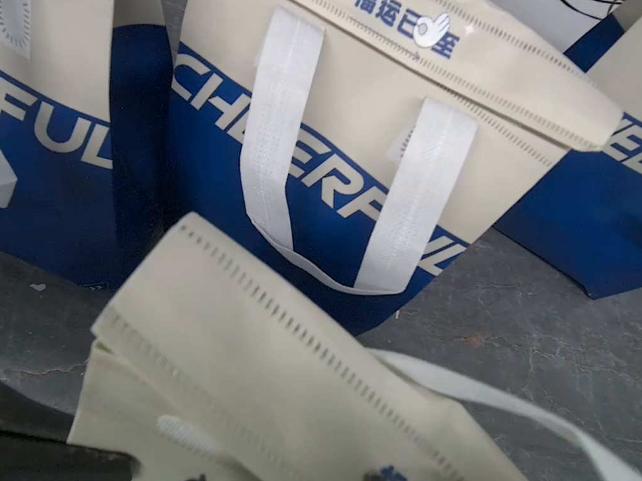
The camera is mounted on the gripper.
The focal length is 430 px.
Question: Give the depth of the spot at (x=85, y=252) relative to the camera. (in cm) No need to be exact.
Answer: approximately 28 centimeters

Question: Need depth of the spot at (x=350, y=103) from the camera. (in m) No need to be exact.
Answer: approximately 0.23 meters

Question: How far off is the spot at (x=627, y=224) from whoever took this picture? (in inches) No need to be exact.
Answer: approximately 16 inches

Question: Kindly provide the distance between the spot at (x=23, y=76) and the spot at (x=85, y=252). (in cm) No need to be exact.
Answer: approximately 12 centimeters

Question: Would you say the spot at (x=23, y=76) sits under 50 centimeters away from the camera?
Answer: yep

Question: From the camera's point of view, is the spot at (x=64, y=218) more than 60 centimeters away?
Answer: nope

